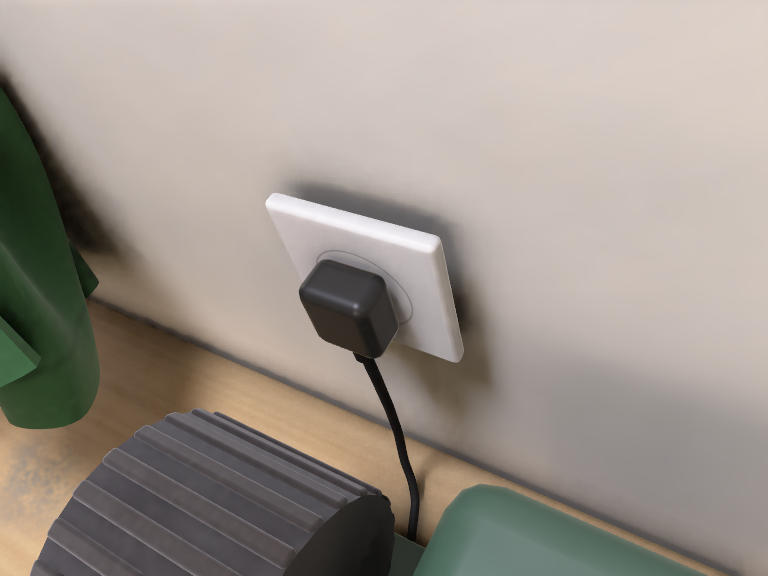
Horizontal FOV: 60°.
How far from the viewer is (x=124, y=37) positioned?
27.7 centimetres

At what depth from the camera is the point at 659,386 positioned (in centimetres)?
27.8

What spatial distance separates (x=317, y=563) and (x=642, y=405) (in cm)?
15.8

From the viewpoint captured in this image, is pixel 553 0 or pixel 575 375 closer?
pixel 553 0

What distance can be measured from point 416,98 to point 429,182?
3.9 cm

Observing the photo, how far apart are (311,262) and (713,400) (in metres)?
0.181

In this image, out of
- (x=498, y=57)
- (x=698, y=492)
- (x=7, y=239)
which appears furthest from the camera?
(x=7, y=239)

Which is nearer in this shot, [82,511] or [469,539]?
[469,539]

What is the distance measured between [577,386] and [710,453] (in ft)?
0.212

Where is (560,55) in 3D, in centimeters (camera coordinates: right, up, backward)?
(4.8, 6.4, -18.0)

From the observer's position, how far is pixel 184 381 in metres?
0.551

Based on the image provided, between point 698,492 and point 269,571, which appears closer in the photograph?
point 269,571

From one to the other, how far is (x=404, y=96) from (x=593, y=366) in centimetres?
14.9

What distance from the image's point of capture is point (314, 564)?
24.0cm

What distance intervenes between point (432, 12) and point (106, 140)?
0.238 m

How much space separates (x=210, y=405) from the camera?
0.530m

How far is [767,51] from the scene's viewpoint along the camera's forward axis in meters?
0.153

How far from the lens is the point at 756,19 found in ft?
0.487

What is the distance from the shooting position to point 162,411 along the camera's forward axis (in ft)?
1.760

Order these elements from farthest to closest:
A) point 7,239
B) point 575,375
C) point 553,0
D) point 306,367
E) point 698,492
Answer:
point 306,367 → point 7,239 → point 698,492 → point 575,375 → point 553,0

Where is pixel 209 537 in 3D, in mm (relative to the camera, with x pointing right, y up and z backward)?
(-63, -90, -238)

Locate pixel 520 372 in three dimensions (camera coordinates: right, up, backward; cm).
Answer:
(6.8, -4.2, -32.9)

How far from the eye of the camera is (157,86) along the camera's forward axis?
0.963ft
